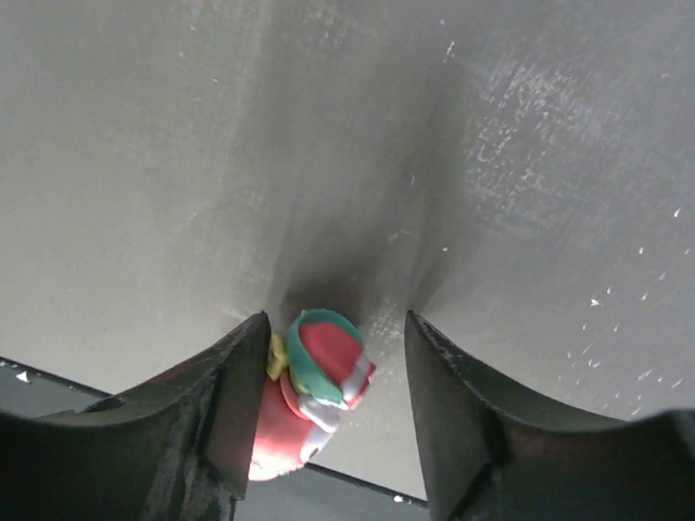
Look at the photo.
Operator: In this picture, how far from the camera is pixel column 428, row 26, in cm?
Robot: 10.7 cm
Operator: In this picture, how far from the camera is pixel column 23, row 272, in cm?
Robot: 16.2 cm
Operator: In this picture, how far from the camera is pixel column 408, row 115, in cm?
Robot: 11.8 cm
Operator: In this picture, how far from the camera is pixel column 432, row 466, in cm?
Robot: 9.9 cm
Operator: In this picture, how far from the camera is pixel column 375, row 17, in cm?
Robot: 10.7 cm
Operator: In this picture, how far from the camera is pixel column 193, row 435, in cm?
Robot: 6.6 cm
